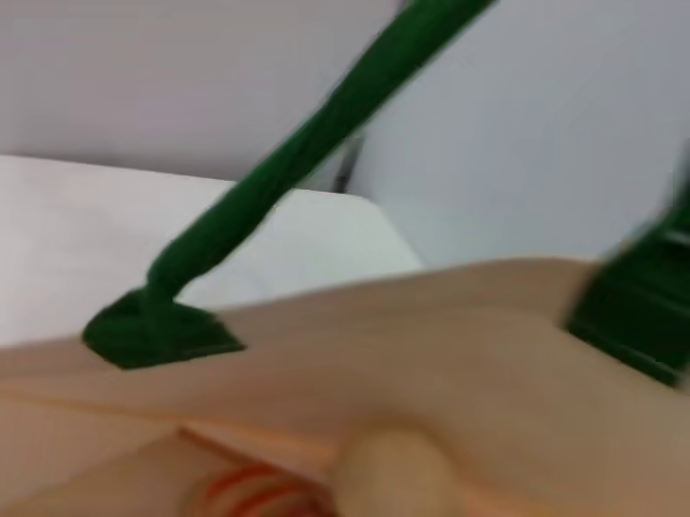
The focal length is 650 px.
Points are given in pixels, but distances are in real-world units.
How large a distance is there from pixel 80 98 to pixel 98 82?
2.3 centimetres

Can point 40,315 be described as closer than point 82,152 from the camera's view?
Yes

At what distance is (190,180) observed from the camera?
675 millimetres

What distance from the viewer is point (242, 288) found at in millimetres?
544

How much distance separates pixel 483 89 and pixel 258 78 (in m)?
0.24

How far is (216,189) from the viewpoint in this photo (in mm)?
680

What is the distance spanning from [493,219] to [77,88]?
412mm

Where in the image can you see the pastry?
[395, 475]

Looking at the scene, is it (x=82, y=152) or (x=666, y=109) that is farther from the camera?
(x=82, y=152)

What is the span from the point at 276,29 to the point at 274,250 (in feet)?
0.77

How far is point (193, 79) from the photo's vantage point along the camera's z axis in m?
0.67

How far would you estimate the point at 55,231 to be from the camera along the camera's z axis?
528 mm

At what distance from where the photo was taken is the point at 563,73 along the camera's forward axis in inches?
20.63

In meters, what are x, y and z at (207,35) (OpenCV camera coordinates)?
(-0.143, -0.222, 0.648)

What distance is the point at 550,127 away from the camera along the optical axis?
550 millimetres

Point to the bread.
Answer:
(254, 490)

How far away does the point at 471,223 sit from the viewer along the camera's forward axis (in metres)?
0.64

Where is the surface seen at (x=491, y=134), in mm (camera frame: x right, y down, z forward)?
(129, -118, 611)
